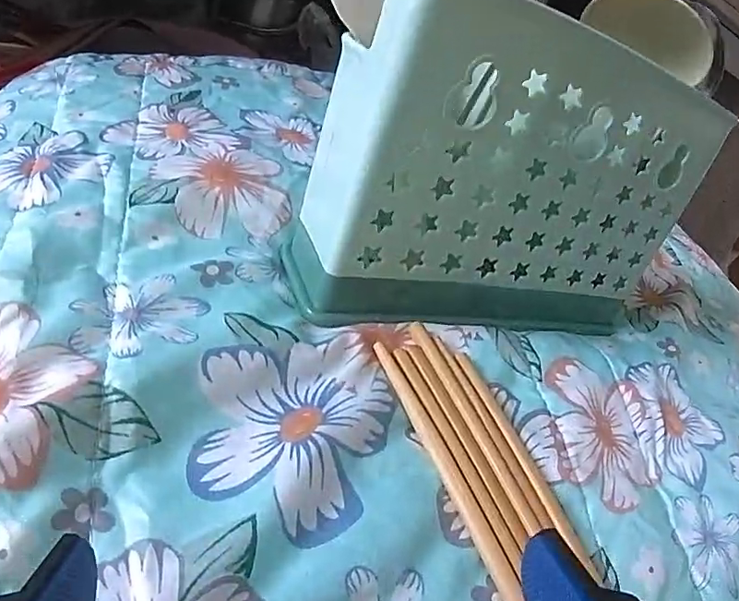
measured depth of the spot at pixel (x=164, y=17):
25.6 inches
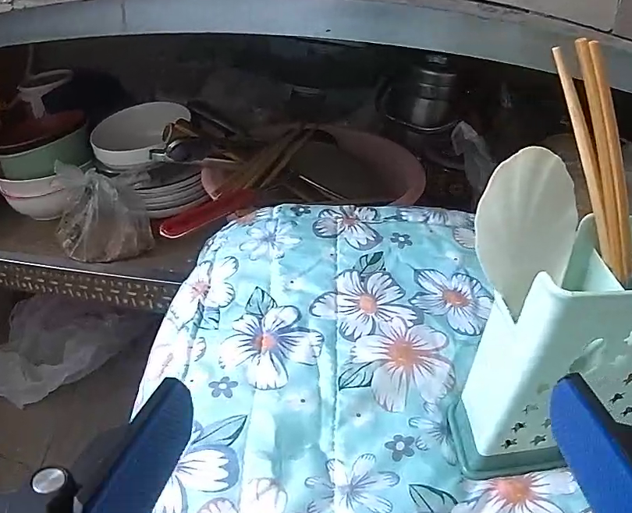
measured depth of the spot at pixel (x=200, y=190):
24.5 inches
